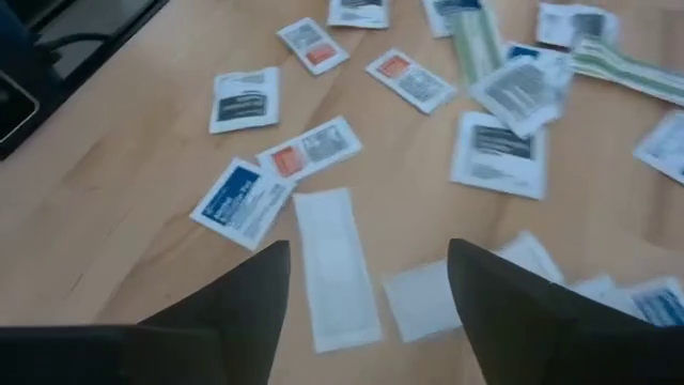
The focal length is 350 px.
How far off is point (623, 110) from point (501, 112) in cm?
7.7

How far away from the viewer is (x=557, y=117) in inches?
8.74

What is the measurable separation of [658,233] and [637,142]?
0.060 meters

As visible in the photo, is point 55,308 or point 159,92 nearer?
point 55,308

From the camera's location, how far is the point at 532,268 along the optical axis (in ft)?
0.591

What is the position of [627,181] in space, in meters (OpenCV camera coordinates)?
(0.169, -0.007, 0.200)

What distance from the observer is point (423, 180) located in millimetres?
212

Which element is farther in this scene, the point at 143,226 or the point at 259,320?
the point at 143,226

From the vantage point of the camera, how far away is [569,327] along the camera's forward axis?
5.9 cm

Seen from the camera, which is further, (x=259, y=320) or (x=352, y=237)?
(x=352, y=237)

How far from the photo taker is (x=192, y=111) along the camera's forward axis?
0.842 feet

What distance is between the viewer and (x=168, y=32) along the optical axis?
0.304 metres

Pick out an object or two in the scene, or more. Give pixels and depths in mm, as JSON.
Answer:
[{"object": "scattered packets", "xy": [337, 267], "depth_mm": 192}]

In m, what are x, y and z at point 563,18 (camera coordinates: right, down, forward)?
(0.172, -0.134, 0.262)

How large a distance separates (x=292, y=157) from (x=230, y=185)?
4.4cm

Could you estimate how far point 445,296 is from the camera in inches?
7.00

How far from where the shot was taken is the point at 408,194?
20.9cm

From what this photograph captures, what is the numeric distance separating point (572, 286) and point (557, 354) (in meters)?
0.141
